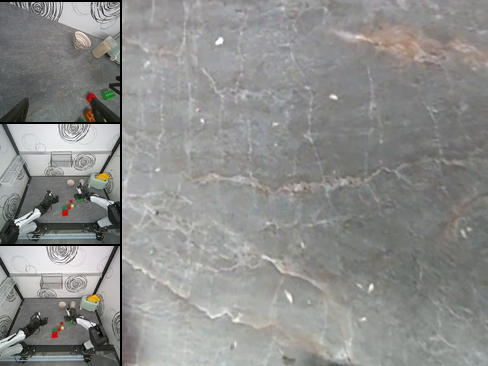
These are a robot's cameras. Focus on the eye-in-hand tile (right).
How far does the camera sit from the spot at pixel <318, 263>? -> Approximately 0.17 metres
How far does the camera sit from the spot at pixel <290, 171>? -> Approximately 0.17 metres
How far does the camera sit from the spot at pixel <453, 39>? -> Approximately 0.17 metres
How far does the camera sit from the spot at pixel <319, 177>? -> Approximately 0.17 metres
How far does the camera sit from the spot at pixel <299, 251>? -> Approximately 0.17 metres
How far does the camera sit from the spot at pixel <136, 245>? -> Approximately 0.18 metres
